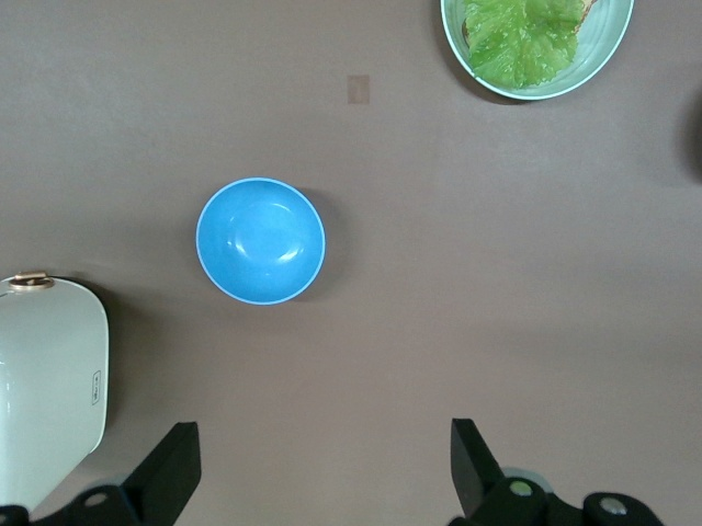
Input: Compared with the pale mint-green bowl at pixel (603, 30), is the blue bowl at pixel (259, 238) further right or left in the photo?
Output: left
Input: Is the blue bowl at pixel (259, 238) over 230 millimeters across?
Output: no
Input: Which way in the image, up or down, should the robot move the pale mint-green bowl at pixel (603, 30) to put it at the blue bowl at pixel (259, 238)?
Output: down
